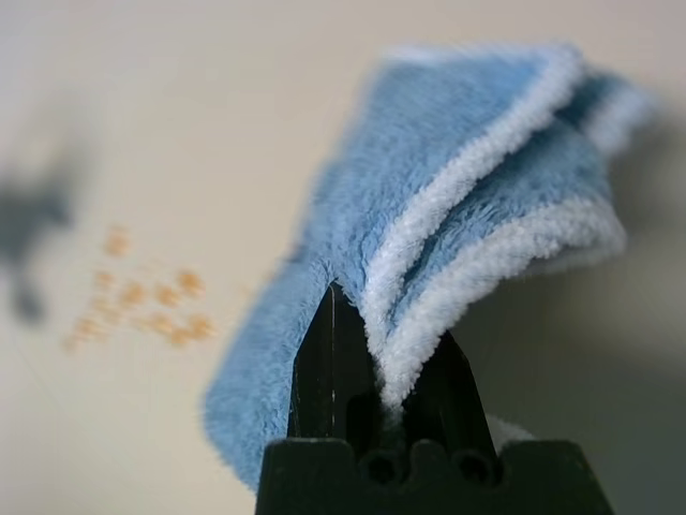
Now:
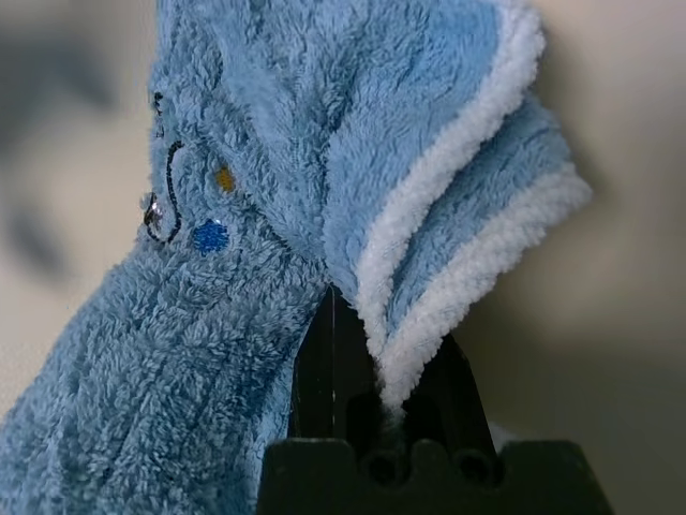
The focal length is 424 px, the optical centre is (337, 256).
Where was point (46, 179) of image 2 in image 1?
[53, 266]
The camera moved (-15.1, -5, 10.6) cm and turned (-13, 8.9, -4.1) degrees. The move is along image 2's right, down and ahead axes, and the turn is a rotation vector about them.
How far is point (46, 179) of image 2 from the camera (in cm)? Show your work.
Match in image 1: (53, 266)
Lens distortion: small
Corrected for the turn = (53, 266) rotated by (13, -8.9, 4.1) degrees = (-61, 137)
Shift in x = -61 - 46 = -107 px
Pixels from centre = -61 - 337 = -398 px
Depth = (focal length * move right - pixels from centre * move ahead) / shift = (424 * (-15.1) - (-398) * 10.6) / (-107) = (-6402.4 - (-4218.8)) / (-107) = -2183.6 / (-107) = 20.4 cm
